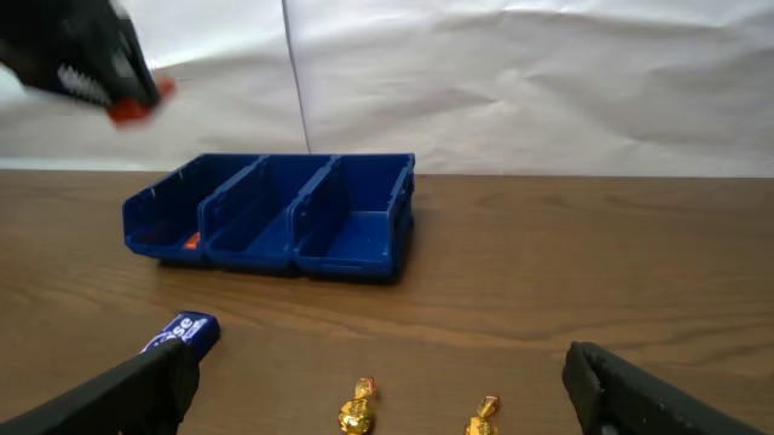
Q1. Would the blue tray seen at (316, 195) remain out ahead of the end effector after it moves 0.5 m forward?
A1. No

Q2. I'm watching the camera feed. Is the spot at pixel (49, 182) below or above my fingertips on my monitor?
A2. Above

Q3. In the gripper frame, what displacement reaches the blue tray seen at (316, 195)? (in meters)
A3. 0.077 m left, 0.097 m down and 0.300 m forward

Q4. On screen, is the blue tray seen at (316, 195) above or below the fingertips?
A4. Above

